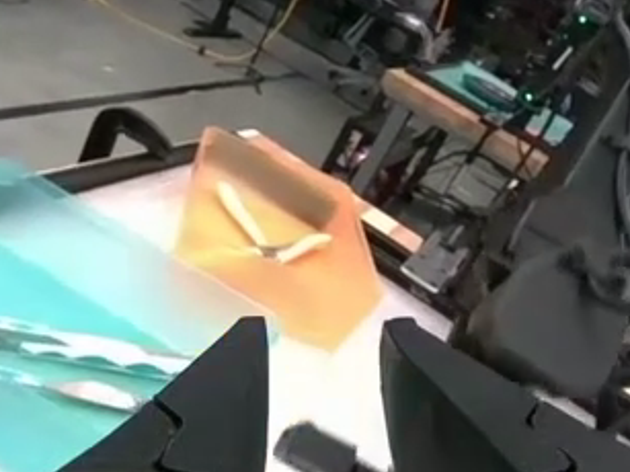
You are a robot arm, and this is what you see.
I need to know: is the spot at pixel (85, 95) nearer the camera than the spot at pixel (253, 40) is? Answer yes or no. Yes.
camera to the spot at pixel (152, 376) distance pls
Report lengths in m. 0.47 metres.
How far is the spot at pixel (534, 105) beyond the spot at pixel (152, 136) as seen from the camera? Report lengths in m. 1.40 metres.
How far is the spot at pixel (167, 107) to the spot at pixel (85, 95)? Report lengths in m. 0.42 metres.
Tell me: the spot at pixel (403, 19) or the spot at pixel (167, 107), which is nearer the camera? The spot at pixel (167, 107).
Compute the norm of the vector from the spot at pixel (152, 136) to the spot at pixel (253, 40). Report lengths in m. 4.40 metres.
